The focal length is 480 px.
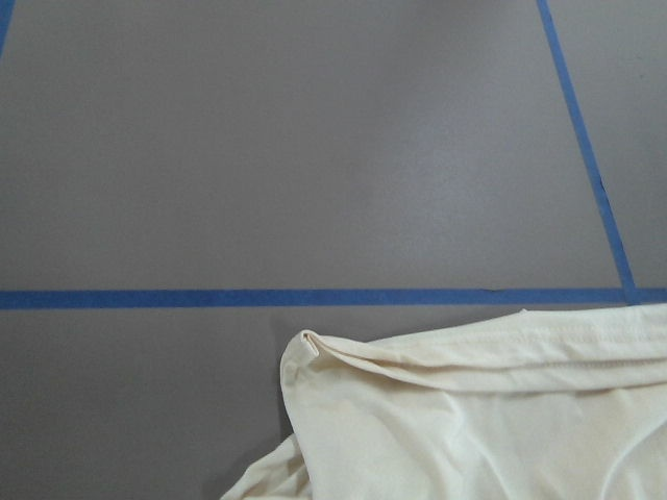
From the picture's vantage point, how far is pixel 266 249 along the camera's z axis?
0.28m

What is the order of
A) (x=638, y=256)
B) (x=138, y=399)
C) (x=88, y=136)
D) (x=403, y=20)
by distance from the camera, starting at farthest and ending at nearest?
(x=403, y=20), (x=638, y=256), (x=88, y=136), (x=138, y=399)

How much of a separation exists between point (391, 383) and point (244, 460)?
8.4cm

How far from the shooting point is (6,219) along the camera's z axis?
26.2 cm

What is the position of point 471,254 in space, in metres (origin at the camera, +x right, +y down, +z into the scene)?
(0.086, 0.001, 0.305)

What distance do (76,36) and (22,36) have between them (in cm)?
3.2

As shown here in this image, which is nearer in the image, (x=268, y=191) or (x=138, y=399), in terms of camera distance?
(x=138, y=399)

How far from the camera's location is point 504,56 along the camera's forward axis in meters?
0.38

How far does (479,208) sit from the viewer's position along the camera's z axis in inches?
12.53

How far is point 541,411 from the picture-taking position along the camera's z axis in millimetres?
265

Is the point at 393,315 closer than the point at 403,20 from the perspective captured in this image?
Yes

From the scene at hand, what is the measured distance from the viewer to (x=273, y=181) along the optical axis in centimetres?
29.9

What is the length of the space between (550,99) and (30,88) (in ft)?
1.17

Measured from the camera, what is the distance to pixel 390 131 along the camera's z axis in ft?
1.08

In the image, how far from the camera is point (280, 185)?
29.9cm

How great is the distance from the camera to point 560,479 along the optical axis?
24.8 centimetres

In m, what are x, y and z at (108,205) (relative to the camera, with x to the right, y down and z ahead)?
(-0.127, -0.027, 0.274)

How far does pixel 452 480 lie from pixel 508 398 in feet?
0.18

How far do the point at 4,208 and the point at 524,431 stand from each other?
12.07 inches

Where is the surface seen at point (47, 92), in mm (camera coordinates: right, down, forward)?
(-175, -98, 295)

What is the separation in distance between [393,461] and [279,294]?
4.17 inches

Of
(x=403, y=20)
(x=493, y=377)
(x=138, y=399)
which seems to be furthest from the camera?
(x=403, y=20)

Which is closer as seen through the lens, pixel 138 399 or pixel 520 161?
pixel 138 399
